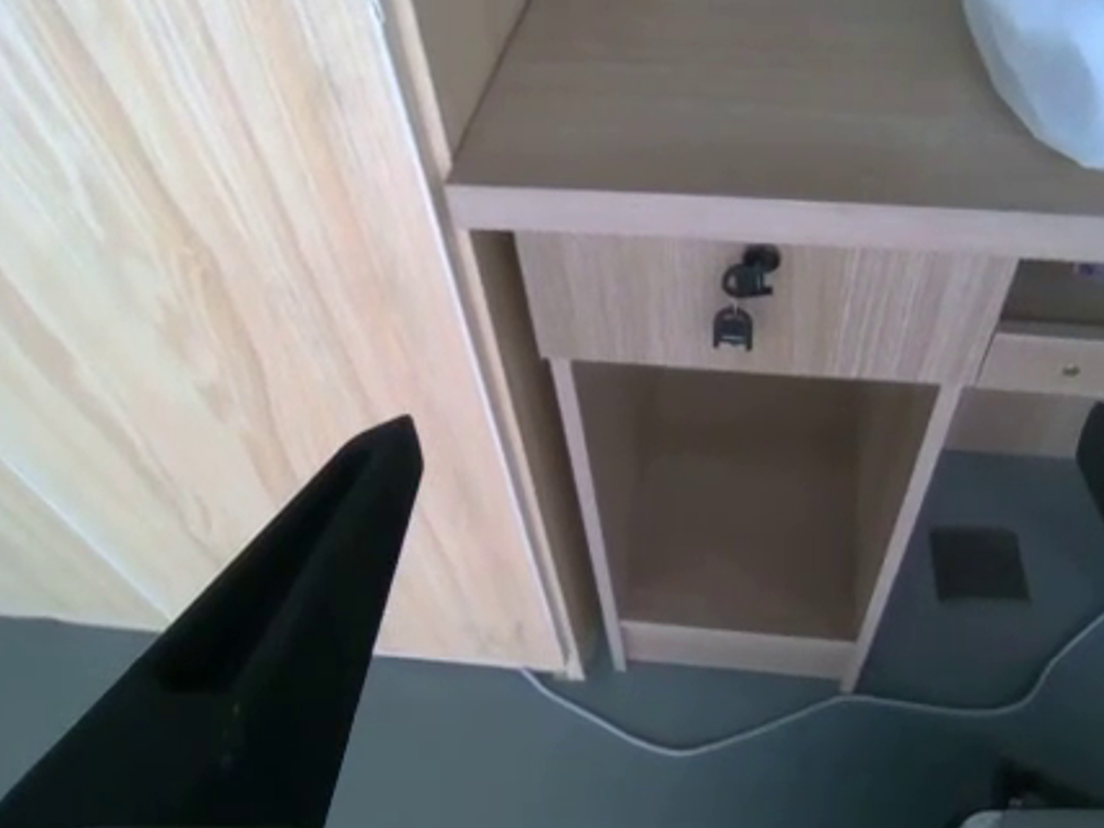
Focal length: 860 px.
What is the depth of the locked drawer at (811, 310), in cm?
53.0
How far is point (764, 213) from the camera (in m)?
0.463
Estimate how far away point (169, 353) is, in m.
0.591
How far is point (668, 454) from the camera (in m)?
1.050
